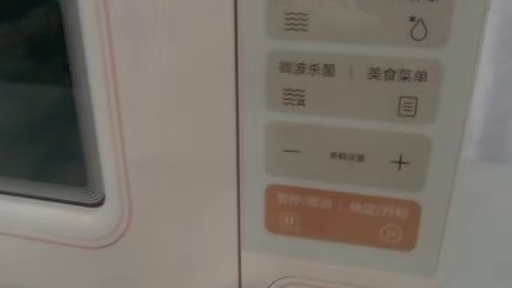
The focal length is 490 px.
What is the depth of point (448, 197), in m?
0.17
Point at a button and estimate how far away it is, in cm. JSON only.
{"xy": [307, 151], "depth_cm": 17.9}
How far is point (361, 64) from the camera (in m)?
0.16
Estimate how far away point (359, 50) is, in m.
0.16
